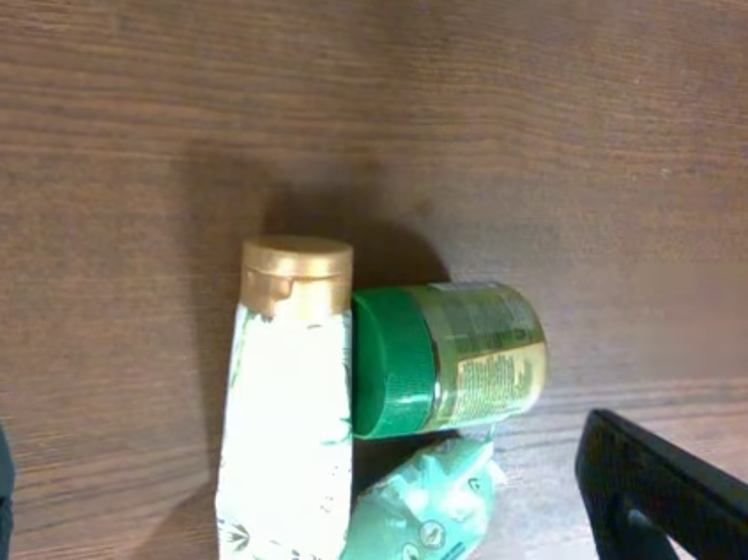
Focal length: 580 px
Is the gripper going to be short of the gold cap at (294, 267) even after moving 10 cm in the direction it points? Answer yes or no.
yes

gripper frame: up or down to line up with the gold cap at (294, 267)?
down

